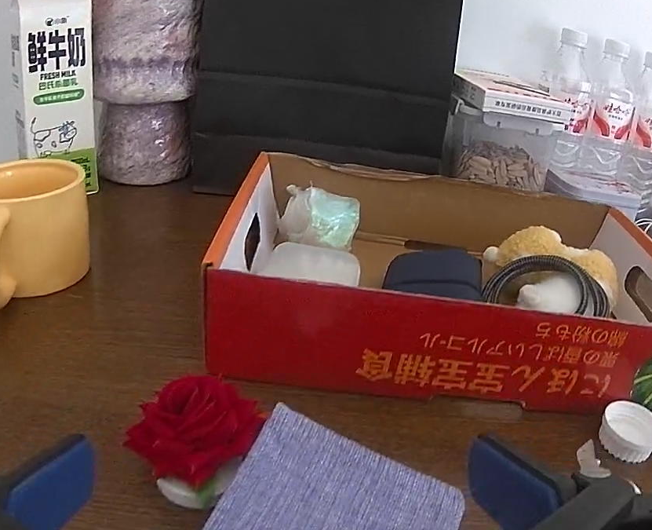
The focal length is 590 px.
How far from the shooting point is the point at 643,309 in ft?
1.36

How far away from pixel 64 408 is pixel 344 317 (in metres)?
0.16

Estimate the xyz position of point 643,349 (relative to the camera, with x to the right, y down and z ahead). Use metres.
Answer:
(0.189, 0.048, 0.309)

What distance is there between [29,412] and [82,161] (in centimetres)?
34.1

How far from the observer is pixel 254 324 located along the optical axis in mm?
312

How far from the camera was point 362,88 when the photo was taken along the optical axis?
1.871ft

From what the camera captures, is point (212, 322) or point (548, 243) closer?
point (212, 322)

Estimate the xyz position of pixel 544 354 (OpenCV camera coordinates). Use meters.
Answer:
(0.124, 0.049, 0.312)

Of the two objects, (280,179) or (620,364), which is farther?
(280,179)

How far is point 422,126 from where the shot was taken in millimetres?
584

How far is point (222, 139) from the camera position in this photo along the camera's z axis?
0.59m

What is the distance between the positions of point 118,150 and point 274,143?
168 millimetres

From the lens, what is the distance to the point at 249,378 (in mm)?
333

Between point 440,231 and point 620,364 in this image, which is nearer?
point 620,364

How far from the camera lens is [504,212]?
515 millimetres

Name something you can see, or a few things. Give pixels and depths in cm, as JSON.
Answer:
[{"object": "red cardboard box", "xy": [442, 355], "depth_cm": 31.6}, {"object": "navy case", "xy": [431, 268], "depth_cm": 41.1}, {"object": "purple cloth pouch", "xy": [325, 524], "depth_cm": 22.6}, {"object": "white packet", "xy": [317, 264], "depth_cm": 39.2}, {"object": "yellow mug", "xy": [27, 233], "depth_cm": 36.0}]

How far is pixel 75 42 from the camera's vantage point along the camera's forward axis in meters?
0.50

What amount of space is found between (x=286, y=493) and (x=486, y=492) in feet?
0.42
